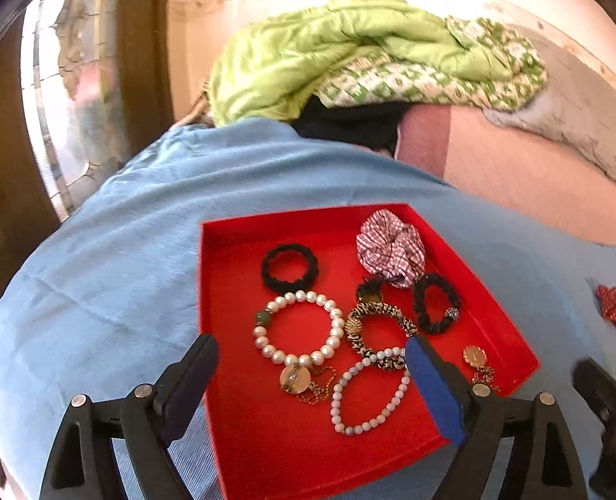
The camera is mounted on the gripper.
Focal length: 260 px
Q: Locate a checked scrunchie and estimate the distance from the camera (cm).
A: (390, 246), 23.2 cm
